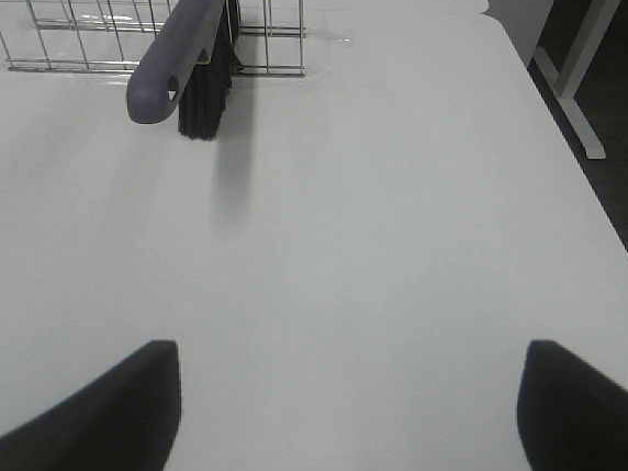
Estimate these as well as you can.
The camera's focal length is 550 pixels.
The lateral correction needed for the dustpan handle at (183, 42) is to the left.
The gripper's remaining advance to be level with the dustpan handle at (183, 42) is 0.315 m.
